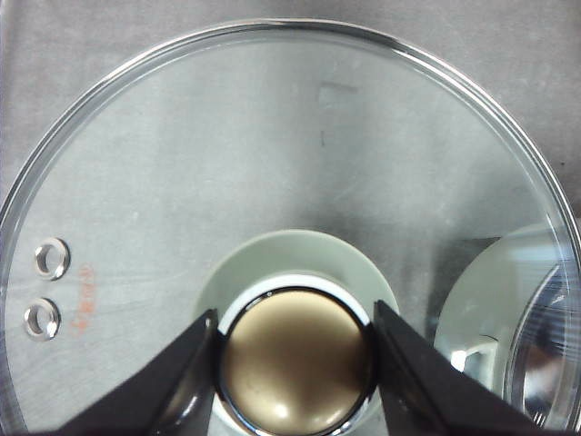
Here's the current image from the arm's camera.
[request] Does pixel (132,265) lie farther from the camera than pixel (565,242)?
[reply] yep
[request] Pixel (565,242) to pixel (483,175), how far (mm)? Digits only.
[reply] 252
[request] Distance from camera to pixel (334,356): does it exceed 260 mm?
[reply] nope
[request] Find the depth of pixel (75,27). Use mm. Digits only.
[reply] 419
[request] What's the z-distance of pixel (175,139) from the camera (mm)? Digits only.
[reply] 406
